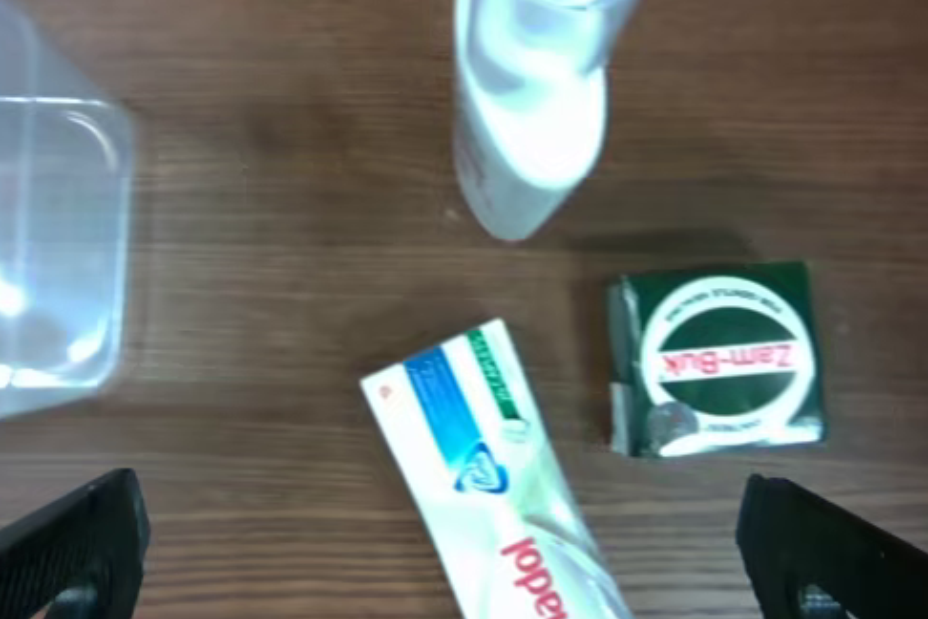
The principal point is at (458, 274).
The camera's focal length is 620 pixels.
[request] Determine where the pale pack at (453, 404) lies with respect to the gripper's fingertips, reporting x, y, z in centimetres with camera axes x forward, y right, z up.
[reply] (10.3, -0.1, -0.6)
